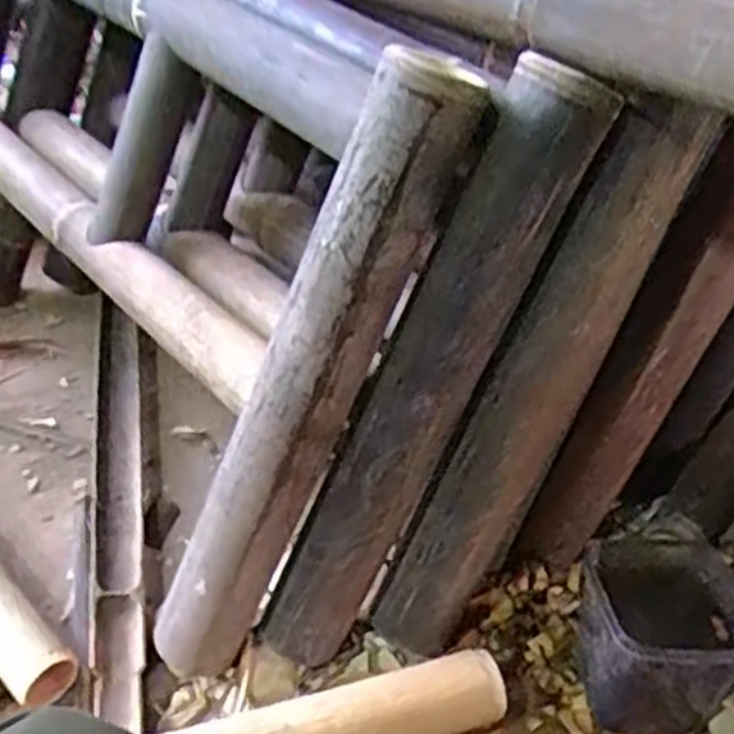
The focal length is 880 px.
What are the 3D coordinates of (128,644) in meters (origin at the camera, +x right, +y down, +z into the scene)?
(-0.192, 0.224, 0.710)

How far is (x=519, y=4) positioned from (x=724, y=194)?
22.6 centimetres

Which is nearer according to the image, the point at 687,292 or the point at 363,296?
the point at 363,296

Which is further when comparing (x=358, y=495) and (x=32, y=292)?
(x=32, y=292)

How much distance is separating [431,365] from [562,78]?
0.206 meters

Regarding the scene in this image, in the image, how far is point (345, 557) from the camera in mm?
682

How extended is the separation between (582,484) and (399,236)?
0.326 metres

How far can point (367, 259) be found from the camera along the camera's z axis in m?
0.577

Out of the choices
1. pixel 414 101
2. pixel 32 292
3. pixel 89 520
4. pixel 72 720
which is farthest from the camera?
pixel 32 292

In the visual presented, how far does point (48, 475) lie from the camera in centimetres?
86.6

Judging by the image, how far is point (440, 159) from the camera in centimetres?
55.7

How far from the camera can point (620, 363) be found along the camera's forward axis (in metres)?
0.736

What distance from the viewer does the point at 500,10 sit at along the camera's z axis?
0.570 metres

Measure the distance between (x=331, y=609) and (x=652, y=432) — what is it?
1.034ft

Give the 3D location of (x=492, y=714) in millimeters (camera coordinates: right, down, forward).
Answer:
(94, 261, 665)

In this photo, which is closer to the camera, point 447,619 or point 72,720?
point 72,720

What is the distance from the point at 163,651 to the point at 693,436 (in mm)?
536

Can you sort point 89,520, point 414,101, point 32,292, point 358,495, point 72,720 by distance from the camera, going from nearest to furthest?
point 72,720
point 414,101
point 358,495
point 89,520
point 32,292

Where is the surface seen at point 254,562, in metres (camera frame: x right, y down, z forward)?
(-0.086, 0.149, 0.671)

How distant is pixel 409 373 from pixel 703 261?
251 mm

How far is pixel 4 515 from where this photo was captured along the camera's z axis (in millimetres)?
832

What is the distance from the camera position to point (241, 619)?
70.1cm

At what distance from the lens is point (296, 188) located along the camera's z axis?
83.2cm
